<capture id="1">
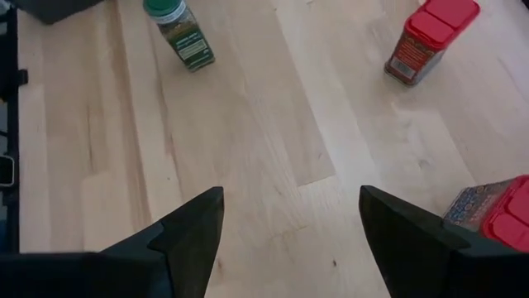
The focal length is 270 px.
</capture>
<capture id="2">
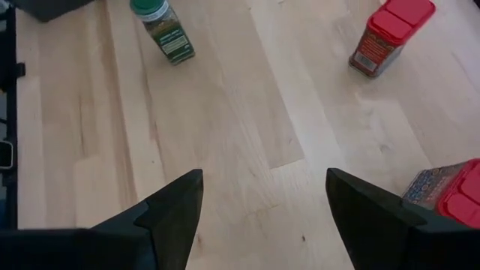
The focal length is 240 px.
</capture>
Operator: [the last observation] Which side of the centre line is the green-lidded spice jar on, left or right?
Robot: left
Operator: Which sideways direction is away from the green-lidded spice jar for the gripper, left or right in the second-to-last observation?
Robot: right
